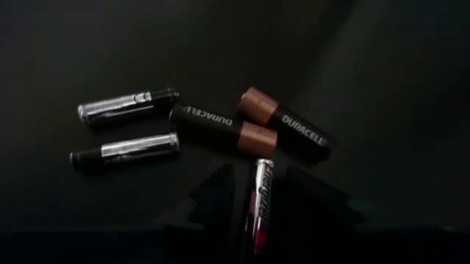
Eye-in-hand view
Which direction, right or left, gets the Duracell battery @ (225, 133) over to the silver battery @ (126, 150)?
Left
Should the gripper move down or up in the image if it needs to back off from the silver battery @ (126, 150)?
Down
